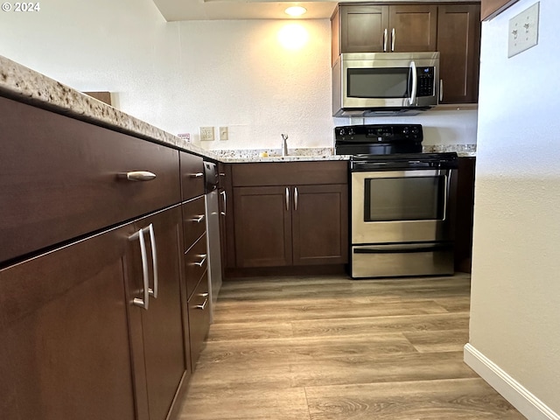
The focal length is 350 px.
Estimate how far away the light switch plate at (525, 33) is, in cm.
106.8
